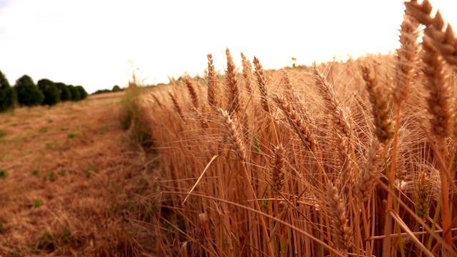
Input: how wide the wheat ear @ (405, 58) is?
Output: 1.8 centimetres
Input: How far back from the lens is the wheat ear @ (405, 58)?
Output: 43.7 centimetres
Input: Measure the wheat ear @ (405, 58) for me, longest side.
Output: 8.5 centimetres
